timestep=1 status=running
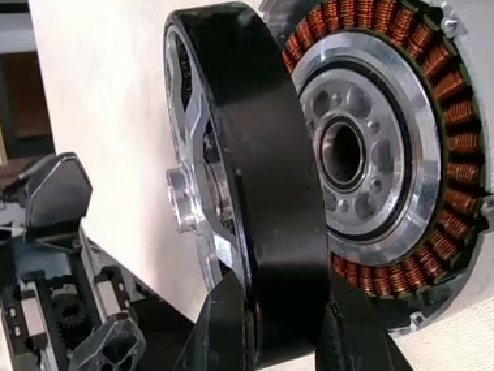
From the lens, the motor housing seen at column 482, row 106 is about 9.5cm away.
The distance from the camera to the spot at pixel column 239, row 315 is 7.9cm.
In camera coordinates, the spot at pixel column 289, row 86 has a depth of 8.3cm.
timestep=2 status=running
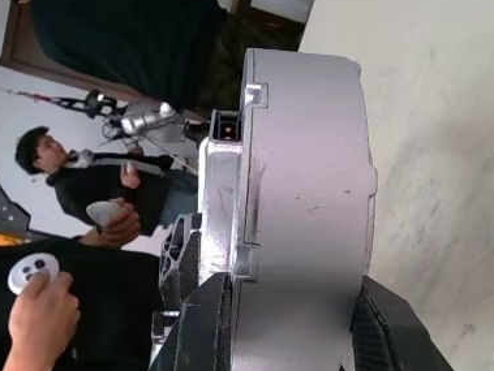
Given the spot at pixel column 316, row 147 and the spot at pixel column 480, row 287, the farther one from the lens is the spot at pixel column 480, row 287.
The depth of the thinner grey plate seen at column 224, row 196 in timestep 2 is 10.2cm.
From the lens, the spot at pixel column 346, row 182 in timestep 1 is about 13.9cm away.
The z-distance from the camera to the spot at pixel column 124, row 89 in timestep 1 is 36.5cm.
